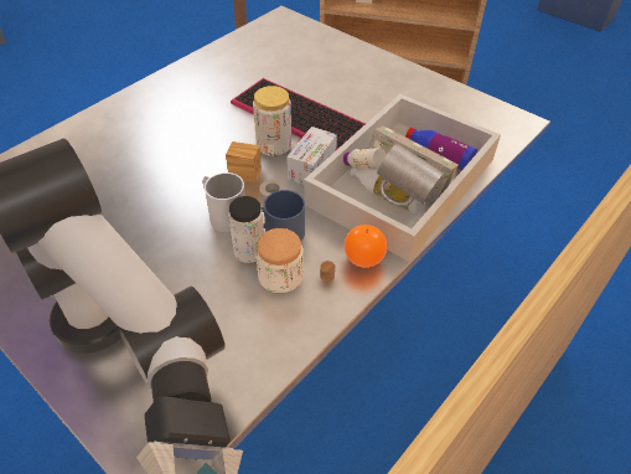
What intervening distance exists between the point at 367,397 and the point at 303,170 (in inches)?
33.10

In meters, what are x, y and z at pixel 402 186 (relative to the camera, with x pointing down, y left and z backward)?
(-0.100, -0.172, -1.161)

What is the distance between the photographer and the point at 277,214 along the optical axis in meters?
1.210

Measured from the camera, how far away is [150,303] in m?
0.774

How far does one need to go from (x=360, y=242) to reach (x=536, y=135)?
2.011 feet

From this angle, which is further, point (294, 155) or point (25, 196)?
point (294, 155)

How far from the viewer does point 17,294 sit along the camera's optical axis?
1.089 meters

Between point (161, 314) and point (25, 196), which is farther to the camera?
point (161, 314)

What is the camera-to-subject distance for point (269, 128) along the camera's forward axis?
1.295 metres

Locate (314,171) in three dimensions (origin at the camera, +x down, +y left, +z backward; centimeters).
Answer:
(-13.6, 0.3, -121.7)

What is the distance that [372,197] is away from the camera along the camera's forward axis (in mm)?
1270

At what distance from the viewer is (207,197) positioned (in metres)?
1.147

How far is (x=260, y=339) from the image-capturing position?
1034mm

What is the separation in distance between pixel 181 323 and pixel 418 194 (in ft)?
1.833

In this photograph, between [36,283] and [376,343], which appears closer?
[36,283]

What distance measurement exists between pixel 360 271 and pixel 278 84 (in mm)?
640

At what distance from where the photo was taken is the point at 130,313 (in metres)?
0.766
